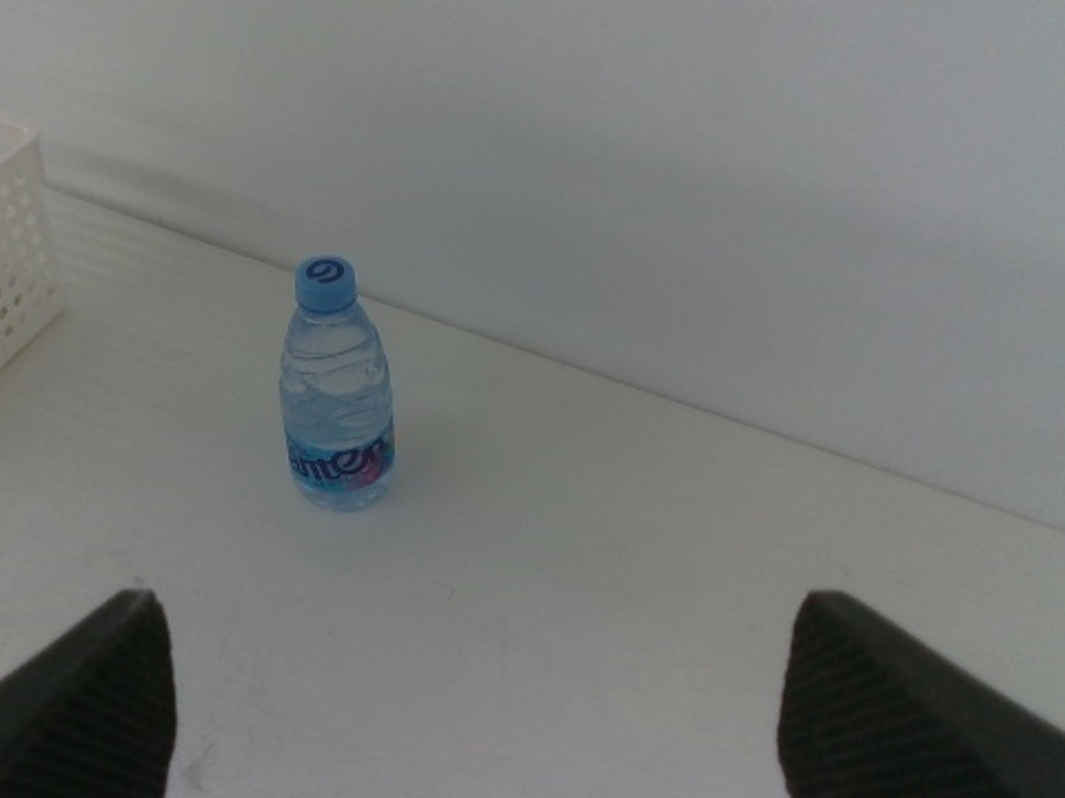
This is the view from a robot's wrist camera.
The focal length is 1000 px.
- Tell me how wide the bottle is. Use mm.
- 61 millimeters
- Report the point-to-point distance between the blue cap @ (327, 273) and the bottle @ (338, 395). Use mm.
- 69 millimeters
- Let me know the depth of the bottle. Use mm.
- 555 millimeters
